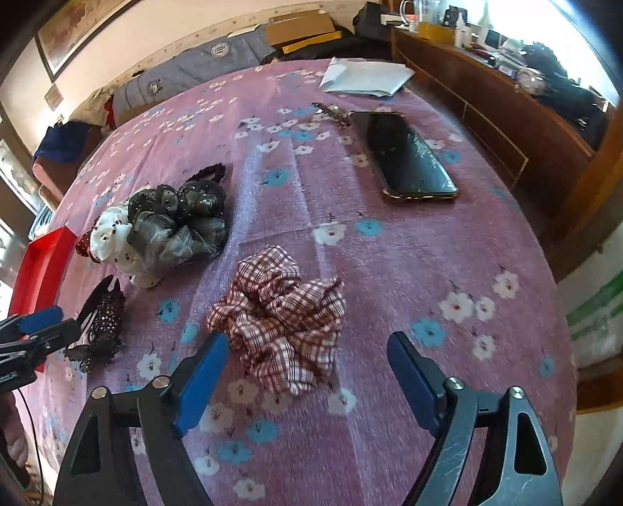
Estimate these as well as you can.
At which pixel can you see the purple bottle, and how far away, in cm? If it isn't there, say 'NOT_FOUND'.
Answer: NOT_FOUND
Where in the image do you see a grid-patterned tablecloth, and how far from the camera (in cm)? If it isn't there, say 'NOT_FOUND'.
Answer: NOT_FOUND
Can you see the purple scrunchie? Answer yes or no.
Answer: No.
